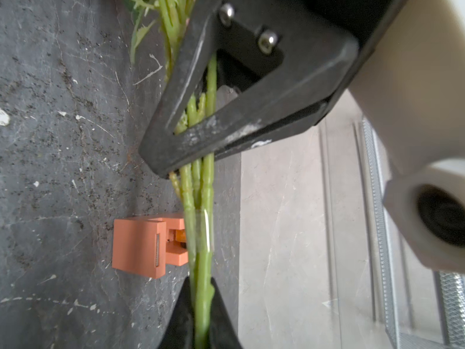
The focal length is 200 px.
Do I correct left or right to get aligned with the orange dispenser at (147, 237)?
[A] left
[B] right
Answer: [A]
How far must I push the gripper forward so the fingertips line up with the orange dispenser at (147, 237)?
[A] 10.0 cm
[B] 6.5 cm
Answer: [B]
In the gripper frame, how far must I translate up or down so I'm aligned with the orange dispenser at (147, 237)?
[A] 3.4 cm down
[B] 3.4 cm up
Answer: [A]
